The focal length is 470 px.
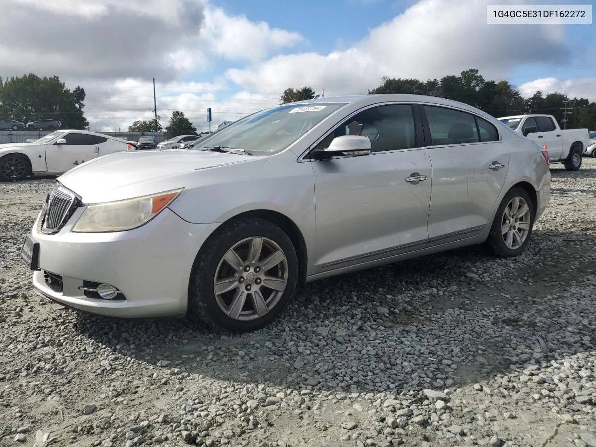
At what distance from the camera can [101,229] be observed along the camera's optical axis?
278 centimetres

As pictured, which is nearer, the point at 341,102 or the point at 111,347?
the point at 111,347

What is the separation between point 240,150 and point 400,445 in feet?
7.76

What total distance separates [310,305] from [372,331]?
0.62 meters

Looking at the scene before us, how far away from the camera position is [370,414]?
7.57ft

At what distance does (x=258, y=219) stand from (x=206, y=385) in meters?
1.10

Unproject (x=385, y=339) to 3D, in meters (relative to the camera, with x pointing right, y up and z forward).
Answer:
(0.58, -0.77, 3.14)

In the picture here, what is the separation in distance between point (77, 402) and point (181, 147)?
2401mm

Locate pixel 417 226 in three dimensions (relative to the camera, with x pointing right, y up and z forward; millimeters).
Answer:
(1006, -29, 3979)

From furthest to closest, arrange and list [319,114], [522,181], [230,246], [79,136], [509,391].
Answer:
[79,136] → [522,181] → [319,114] → [230,246] → [509,391]

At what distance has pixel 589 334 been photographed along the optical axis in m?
3.19

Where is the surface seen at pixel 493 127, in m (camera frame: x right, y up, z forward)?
(1.98, 0.97, 4.78)

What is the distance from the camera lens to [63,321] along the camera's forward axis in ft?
11.1

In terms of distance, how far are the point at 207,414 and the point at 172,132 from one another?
232 ft

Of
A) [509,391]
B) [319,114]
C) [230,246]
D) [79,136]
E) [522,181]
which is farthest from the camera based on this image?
[79,136]

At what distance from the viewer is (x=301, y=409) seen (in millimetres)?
2367

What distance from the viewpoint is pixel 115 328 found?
129 inches

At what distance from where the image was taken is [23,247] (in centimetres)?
334

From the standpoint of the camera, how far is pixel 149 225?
2.74m

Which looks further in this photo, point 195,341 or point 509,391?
point 195,341

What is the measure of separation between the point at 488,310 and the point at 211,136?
9.41ft

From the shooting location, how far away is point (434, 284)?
4.26 meters

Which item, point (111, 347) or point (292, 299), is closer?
point (111, 347)
